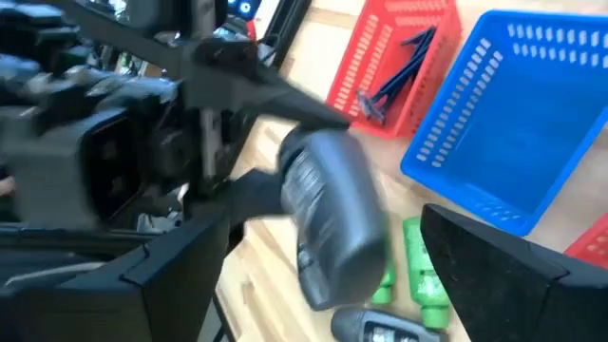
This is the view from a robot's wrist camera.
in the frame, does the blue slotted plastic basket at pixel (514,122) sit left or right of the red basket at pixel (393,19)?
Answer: right
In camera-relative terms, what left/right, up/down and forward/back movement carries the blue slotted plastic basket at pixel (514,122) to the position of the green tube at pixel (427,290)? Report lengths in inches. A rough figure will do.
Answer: left: 3 inches; down: 6 inches; forward: 0 inches
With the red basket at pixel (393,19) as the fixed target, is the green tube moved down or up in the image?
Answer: up
